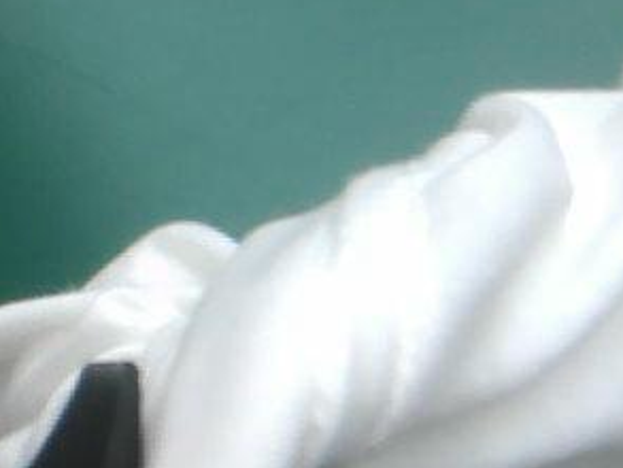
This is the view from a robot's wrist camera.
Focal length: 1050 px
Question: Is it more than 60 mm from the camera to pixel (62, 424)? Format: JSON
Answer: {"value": true}

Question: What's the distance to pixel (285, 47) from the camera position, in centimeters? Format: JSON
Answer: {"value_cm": 49.0}

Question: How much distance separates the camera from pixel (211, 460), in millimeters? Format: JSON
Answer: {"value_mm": 94}

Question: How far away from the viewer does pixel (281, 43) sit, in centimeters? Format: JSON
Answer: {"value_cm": 49.1}

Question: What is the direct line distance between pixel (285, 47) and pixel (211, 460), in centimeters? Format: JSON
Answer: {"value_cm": 41.0}

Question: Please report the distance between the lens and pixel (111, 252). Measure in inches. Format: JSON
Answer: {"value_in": 18.1}

